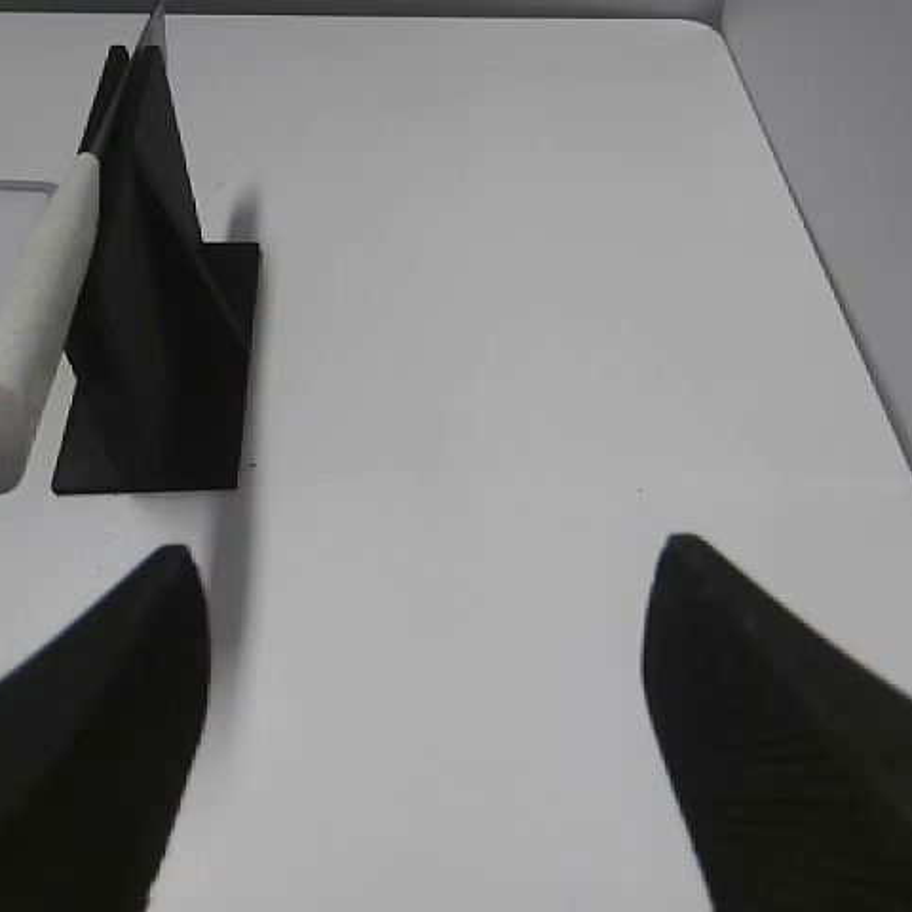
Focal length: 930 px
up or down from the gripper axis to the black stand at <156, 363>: down
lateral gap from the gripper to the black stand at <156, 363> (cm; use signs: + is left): +11.0
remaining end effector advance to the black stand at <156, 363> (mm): 265
